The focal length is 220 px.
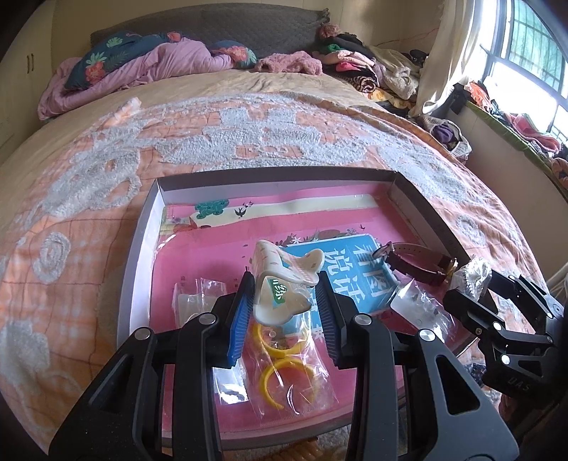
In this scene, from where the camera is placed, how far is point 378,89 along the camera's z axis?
4.103 feet

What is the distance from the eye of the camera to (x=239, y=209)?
22.6 centimetres

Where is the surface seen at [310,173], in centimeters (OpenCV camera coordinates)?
(3.1, -6.0, 24.3)

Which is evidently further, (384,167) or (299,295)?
(384,167)

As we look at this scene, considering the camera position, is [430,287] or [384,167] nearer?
[430,287]

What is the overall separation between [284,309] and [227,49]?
57.43 inches

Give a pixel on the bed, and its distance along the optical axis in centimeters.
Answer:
(107,149), 30.4 centimeters

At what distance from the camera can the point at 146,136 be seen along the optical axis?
341 mm

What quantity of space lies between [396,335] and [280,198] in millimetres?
197

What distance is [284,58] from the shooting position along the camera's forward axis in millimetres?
1065

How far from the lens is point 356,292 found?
17.2 cm

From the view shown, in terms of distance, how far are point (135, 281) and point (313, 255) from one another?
0.421ft

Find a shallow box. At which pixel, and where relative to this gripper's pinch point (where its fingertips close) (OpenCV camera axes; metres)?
[142, 231], offset (-0.118, -0.031, 0.026)

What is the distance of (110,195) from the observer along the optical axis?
0.220 metres

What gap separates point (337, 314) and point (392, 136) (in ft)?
1.822

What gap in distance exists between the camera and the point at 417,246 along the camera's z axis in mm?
197

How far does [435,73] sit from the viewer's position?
3.372ft

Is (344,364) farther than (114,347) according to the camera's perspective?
No

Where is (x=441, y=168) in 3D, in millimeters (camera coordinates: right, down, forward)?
(355, -129, 388)
